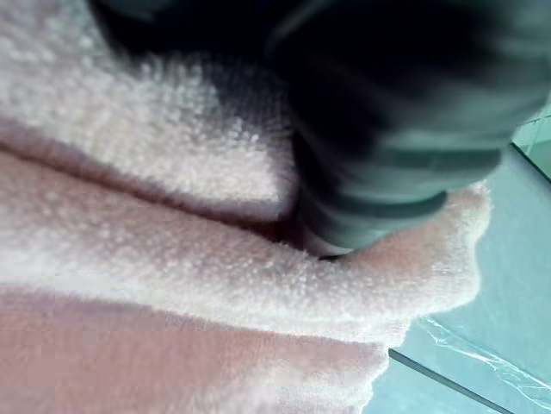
1. How much is the distance from the soft folds at pixel column 173, row 260 to the spot at column 164, row 185?
2.2 cm.
2. Tell me how much more distant the spot at column 452, row 392 is than the spot at column 203, row 76.
17.1 cm.
